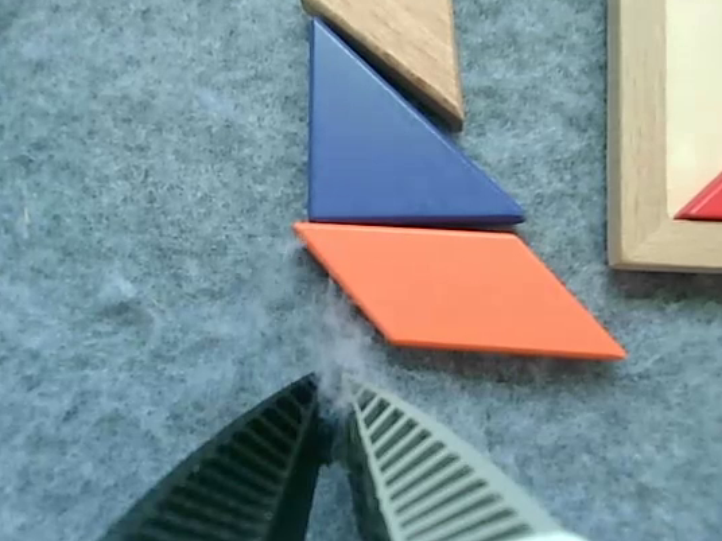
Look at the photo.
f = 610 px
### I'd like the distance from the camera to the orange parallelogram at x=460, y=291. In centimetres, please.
12.5 cm

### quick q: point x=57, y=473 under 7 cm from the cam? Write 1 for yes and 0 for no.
0

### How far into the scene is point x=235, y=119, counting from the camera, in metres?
0.144 m

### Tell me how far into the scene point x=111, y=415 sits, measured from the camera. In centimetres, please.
13.6 cm

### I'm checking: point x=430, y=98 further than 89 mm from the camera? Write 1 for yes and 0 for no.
1

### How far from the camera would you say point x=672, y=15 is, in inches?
5.4 in

